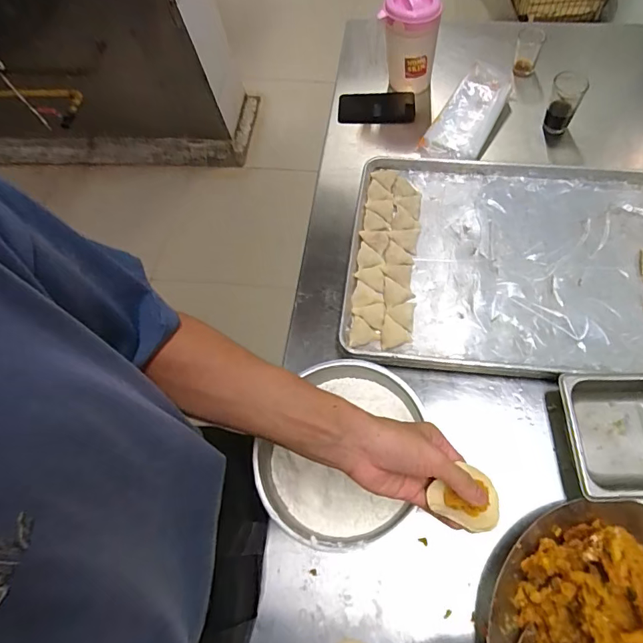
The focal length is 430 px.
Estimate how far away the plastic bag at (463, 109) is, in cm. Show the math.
Edge pixels: (497, 69), (437, 158)
Real size across the line of sight ≈ 22.9 cm
Size in the image = √((497 − 437)² + (158 − 69)²) = 107 px
Distance = focal length × real size / size in the image = 430 × 22.9 / 107 = 92.0 cm
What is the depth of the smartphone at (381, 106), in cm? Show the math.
Edge pixels: (337, 109), (415, 107)
Real size across the line of sight ≈ 17.6 cm
Size in the image = √((415 − 337)² + (109 − 107)²) = 78 px
Distance = focal length × real size / size in the image = 430 × 17.6 / 78 = 97.0 cm
